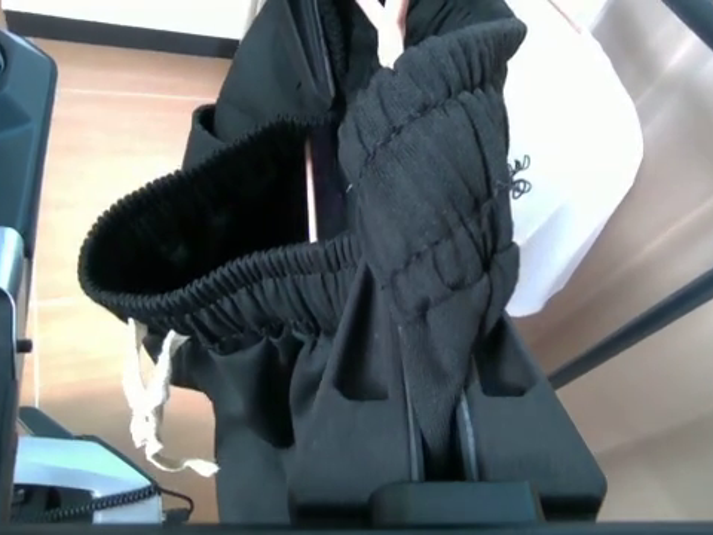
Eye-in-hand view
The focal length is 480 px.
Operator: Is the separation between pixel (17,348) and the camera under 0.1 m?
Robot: No
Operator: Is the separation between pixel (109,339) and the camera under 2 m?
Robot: Yes
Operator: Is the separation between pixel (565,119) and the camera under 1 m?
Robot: Yes
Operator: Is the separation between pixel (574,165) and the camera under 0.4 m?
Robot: No
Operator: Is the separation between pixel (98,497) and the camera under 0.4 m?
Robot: No
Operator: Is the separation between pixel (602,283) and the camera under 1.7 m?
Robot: Yes
